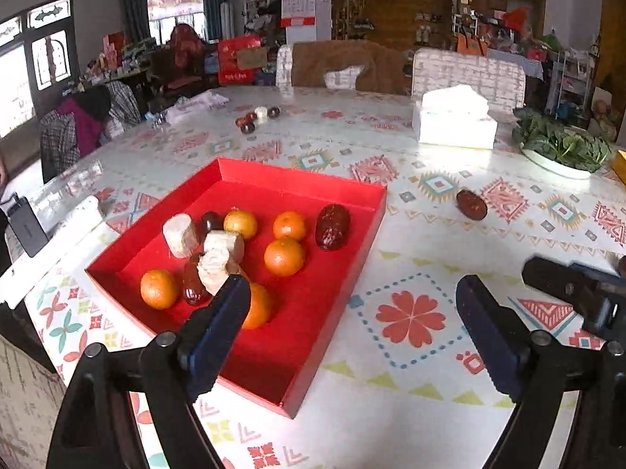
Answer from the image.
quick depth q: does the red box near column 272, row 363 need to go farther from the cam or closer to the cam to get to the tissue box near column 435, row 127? farther
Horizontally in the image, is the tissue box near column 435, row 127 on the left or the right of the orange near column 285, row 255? right
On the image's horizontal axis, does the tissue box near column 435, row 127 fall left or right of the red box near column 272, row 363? right
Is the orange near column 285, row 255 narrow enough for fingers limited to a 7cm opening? Yes.
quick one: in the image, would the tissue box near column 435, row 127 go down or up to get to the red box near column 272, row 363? down
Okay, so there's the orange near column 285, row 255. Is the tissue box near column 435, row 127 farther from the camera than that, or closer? farther
